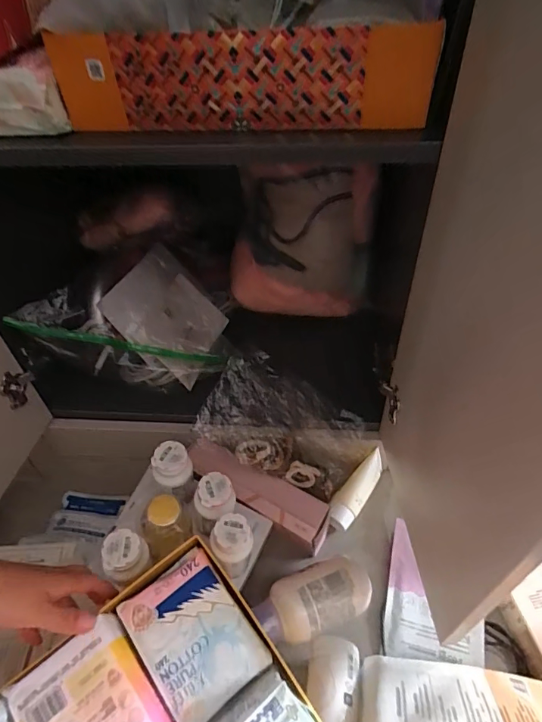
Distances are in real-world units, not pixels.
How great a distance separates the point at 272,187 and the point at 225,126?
0.271 m

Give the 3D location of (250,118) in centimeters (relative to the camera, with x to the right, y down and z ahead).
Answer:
(-1.9, -22.9, 41.8)

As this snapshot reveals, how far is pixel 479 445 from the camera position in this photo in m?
0.575

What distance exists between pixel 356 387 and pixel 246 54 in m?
0.651

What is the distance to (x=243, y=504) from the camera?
0.630m

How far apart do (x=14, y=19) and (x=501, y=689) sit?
0.789 meters

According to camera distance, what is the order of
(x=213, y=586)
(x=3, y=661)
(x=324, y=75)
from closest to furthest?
(x=324, y=75), (x=213, y=586), (x=3, y=661)

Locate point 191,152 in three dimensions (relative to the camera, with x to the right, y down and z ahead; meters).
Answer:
(-0.075, -0.196, 0.415)

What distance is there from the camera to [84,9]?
397mm

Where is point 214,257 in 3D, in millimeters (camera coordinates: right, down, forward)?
(-111, -204, 876)

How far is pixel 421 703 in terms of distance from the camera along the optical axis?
0.439 meters

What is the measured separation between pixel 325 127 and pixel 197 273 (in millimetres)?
501

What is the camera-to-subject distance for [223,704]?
1.284 ft

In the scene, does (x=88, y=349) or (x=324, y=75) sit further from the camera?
(x=88, y=349)

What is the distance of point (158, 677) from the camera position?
0.399 m

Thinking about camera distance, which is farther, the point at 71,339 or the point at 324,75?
the point at 71,339

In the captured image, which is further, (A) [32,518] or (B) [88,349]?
(A) [32,518]

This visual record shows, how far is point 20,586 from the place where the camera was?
37.6cm

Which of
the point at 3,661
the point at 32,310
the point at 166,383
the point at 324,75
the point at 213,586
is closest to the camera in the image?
the point at 324,75

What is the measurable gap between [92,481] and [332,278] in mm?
555

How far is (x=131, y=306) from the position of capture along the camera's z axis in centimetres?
67.4

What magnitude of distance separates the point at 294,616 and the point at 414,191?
58.8cm

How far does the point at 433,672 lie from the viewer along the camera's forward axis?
1.605 ft
